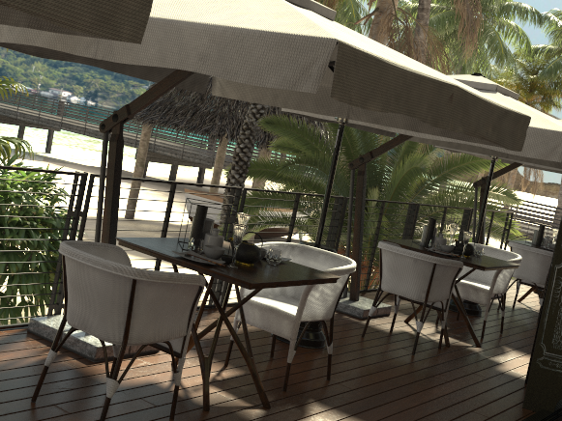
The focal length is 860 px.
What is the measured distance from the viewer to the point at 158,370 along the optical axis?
198 inches

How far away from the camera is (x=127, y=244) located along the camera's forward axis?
4.66 meters

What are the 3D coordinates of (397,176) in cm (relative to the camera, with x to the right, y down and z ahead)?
(182, -55, 1373)

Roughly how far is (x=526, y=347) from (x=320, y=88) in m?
3.65

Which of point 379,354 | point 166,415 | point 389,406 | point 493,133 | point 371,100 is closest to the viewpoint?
point 371,100

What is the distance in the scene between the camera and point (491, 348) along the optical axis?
7.76 m

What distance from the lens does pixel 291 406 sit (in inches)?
193

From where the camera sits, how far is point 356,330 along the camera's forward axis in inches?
286

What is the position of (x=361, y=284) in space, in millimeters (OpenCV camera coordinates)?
(1322, 1217, 14554)

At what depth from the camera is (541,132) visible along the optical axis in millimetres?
6083

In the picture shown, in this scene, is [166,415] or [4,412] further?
[166,415]

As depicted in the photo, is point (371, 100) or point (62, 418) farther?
point (62, 418)

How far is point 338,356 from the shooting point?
626cm

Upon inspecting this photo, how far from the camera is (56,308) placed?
5.46 metres

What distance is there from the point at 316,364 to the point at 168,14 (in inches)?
120

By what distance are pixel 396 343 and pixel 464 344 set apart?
0.87 meters

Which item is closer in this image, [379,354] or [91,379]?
[91,379]

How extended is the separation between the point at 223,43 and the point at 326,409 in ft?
8.10

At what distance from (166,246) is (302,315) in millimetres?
948

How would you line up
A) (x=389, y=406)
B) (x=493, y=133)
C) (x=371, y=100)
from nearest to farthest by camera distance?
(x=371, y=100), (x=493, y=133), (x=389, y=406)

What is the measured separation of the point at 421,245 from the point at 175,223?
65.4ft

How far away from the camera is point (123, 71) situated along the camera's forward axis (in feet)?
18.3

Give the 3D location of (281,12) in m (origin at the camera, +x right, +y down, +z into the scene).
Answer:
(0.01, -0.89, 3.81)
